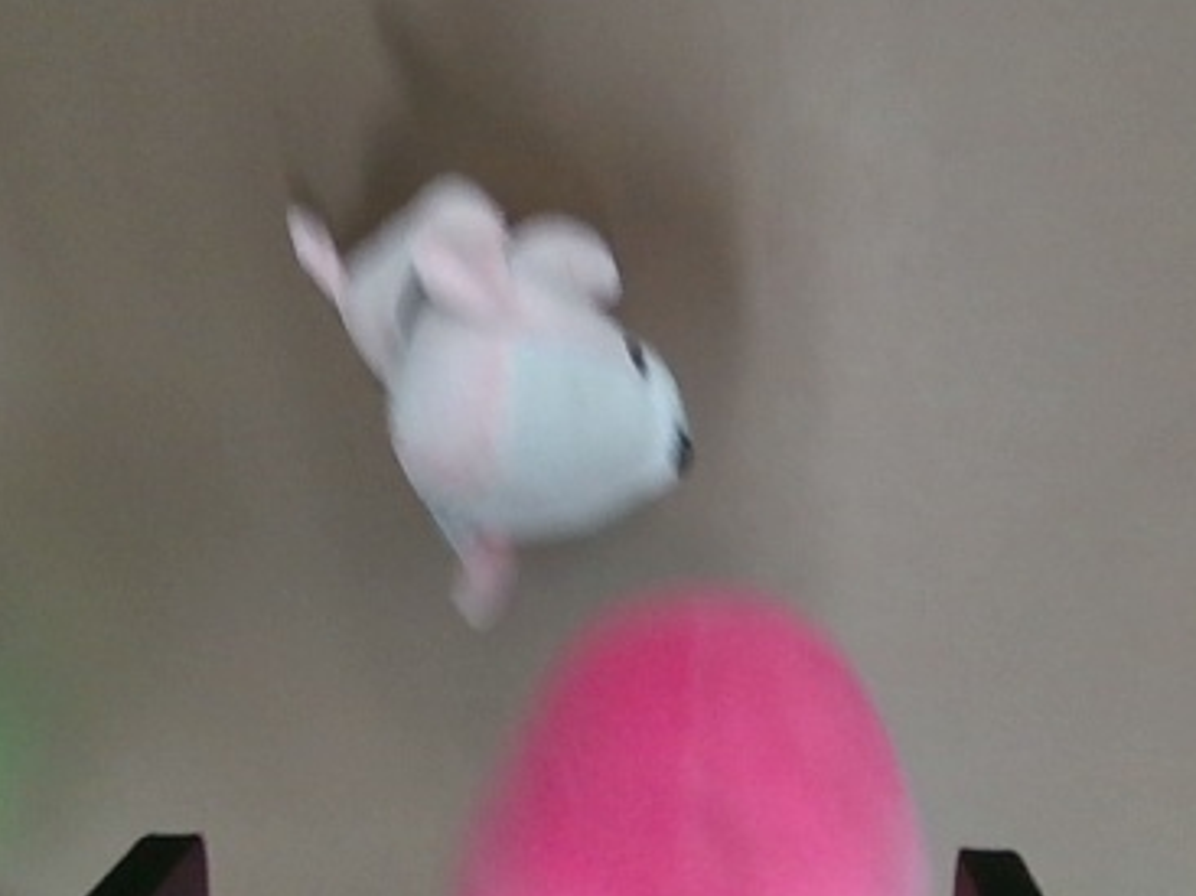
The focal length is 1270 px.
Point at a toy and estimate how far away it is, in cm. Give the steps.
Pixel: (539, 425)
Edges: (389, 416), (608, 315)
Size in the image = sqrt((608 - 389)**2 + (416 - 315)**2) = 241 px
Real size ~ 9.8 cm
Depth = focal length * real size / size in the image = 1270 * 9.8 / 241 = 51.6 cm
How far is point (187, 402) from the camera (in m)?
0.596
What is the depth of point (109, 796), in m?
0.749
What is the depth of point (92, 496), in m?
0.628
